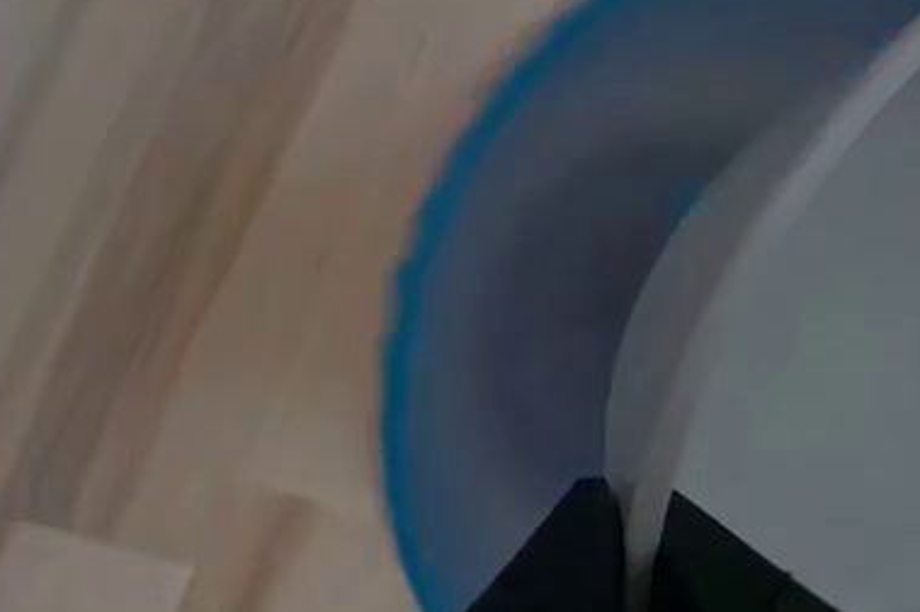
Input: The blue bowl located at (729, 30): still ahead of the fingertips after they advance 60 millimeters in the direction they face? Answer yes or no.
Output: Yes.
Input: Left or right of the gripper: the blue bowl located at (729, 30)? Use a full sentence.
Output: To center on the blue bowl located at (729, 30), the arm must translate right.
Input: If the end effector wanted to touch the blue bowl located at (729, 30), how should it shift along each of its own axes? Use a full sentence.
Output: Move the gripper 34 millimeters right, 74 millimeters up and 130 millimeters forward.
